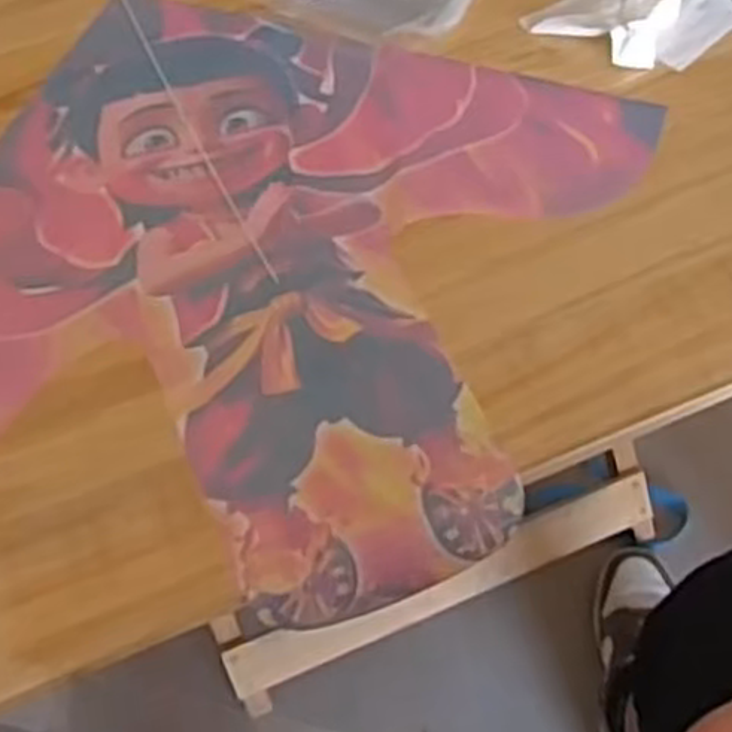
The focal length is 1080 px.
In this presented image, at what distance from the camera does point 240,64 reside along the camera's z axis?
0.96m

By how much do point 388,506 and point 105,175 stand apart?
38.5 centimetres

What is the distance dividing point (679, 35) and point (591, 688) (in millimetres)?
659

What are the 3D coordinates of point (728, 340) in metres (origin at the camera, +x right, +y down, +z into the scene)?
(0.263, -0.018, 0.758)

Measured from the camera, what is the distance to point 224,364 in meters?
0.80

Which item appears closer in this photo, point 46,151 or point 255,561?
point 255,561

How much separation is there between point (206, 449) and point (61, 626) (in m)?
0.15

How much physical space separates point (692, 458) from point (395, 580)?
0.67m

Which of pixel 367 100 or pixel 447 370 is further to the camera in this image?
pixel 367 100

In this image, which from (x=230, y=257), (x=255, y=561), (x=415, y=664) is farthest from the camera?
(x=415, y=664)

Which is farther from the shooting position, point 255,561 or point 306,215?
point 306,215

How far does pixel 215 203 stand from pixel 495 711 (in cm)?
60.1

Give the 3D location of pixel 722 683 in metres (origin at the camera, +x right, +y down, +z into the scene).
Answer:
(0.231, 0.206, 0.676)

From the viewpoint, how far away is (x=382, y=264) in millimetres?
826

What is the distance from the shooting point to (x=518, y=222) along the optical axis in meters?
0.84

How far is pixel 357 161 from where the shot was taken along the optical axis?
887 millimetres

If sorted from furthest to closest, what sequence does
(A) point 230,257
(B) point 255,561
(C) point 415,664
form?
(C) point 415,664 > (A) point 230,257 > (B) point 255,561

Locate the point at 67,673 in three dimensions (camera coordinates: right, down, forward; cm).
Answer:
(-18.0, 18.9, 68.4)

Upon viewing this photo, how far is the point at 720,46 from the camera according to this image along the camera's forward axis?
91.7 centimetres

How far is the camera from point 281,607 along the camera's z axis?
700mm

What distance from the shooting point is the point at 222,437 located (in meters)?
0.77

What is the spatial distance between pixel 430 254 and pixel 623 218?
0.16m

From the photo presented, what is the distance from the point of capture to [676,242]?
0.81m
